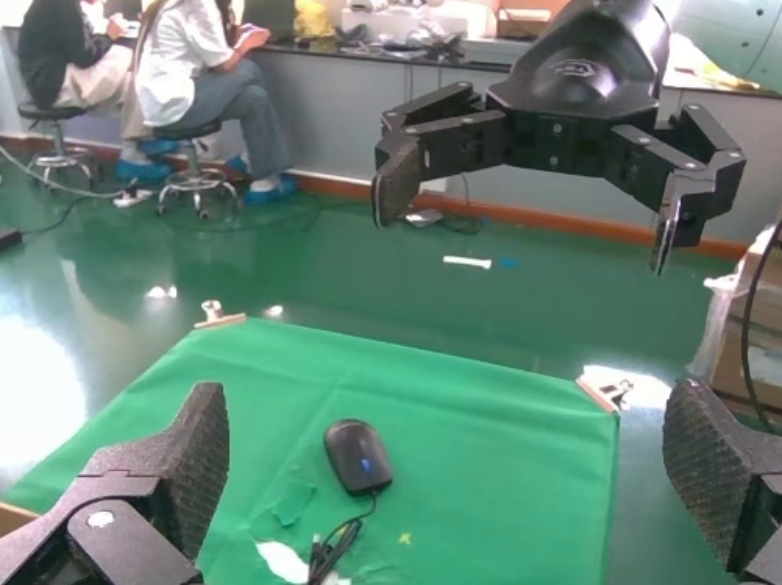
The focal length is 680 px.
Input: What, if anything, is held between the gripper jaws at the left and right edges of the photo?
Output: The gripper is not holding anything.
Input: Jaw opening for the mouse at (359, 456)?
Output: About 6.0 cm, judging by the image.
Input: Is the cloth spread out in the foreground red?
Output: No, it is green.
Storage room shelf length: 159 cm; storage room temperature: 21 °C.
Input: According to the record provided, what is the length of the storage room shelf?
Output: 159 cm
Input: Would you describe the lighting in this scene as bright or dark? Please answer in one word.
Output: Bright
